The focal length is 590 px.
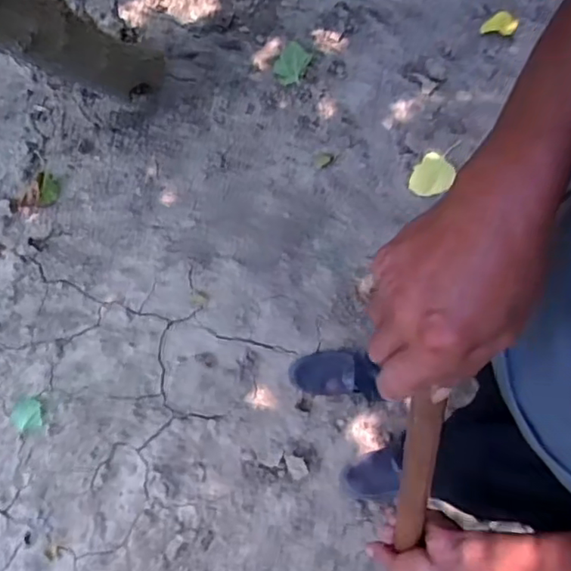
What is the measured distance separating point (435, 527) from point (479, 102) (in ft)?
4.51

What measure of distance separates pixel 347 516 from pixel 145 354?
0.58m

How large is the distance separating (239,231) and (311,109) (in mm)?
412

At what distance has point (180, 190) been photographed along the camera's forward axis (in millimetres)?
1498

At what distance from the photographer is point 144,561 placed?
1222 mm

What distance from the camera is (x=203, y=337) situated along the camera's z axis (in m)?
1.37

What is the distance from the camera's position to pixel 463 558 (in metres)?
0.55

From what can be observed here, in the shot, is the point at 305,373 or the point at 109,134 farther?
the point at 109,134

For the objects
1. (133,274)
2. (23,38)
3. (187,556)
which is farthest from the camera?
(133,274)

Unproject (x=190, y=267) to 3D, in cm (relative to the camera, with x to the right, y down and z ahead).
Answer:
(-23.5, -4.4, 143.1)

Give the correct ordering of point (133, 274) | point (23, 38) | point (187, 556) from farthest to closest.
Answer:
point (133, 274), point (187, 556), point (23, 38)

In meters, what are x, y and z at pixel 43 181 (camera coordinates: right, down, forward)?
(-0.605, -0.259, 1.441)

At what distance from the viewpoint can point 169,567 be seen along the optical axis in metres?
1.22

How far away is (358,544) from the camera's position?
4.128ft

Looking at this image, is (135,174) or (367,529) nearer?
(367,529)

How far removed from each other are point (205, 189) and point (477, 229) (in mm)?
1240

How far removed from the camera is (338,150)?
1.57 metres

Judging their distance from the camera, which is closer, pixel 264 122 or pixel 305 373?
pixel 305 373

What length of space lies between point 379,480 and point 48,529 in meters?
0.71

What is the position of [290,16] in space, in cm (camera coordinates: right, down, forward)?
(1.1, -77.4, 170.4)

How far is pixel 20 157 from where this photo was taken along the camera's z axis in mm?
1491

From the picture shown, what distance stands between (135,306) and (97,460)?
1.184 ft

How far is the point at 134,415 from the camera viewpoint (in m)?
1.29
